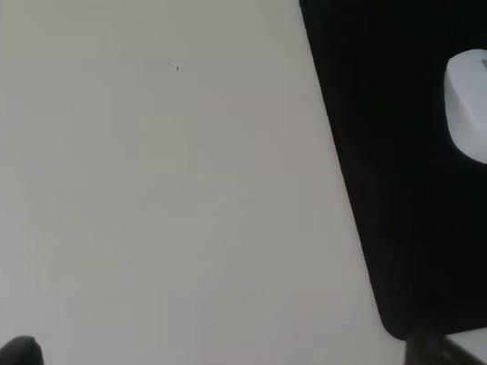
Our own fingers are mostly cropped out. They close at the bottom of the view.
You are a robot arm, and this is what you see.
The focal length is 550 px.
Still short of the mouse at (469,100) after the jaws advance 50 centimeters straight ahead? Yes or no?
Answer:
No
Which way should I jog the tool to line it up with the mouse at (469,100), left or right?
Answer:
Right
